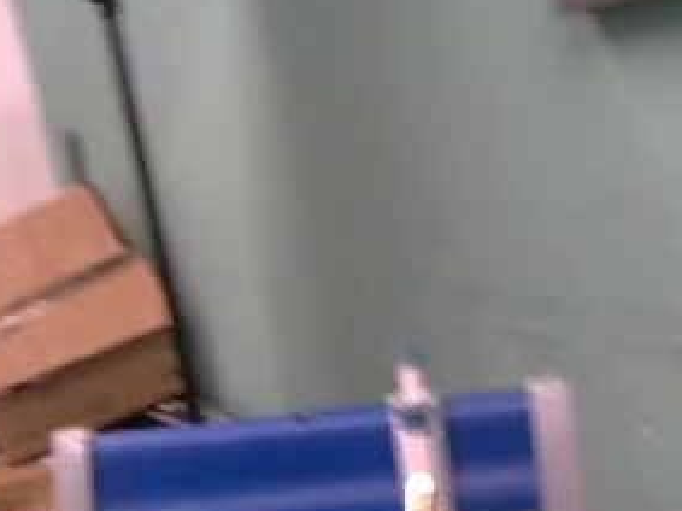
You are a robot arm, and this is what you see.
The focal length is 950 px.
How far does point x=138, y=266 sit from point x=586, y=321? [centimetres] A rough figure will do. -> 112 cm
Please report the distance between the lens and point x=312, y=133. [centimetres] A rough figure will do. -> 138 cm
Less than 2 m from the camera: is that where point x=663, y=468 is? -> yes
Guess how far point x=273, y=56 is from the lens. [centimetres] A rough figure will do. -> 143 cm
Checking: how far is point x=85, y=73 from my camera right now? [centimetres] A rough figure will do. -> 227 cm
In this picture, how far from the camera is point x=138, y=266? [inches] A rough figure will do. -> 74 in
